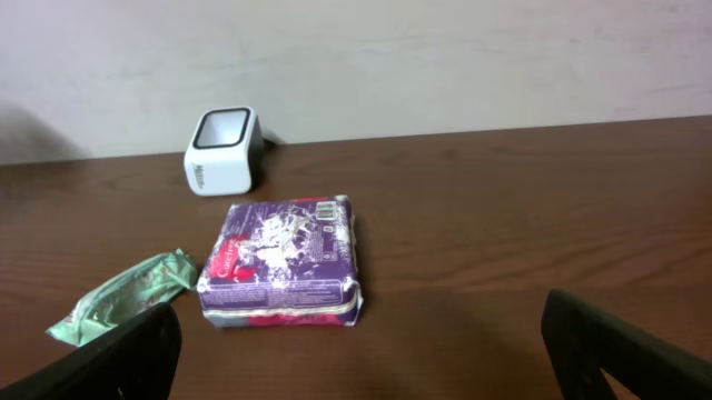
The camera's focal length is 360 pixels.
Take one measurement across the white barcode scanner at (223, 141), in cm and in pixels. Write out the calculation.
Actual size: about 12.7 cm
Opposite edges: (223, 109), (223, 195)
Size in pixels = 195 - 109 = 86 px
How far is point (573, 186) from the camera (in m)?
0.433
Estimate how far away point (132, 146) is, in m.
0.639
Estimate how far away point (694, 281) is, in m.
0.296
